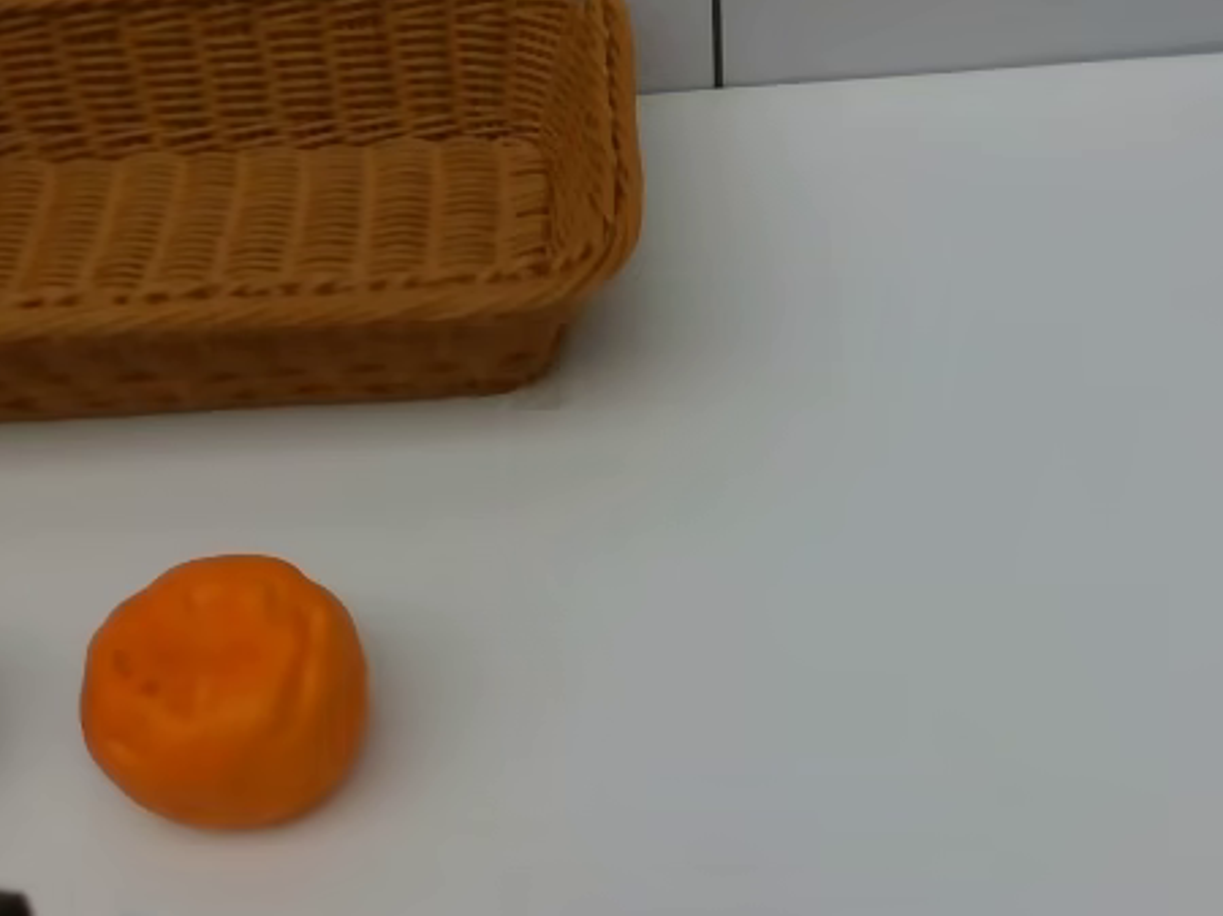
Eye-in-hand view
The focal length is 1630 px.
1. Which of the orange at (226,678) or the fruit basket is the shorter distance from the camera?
the orange
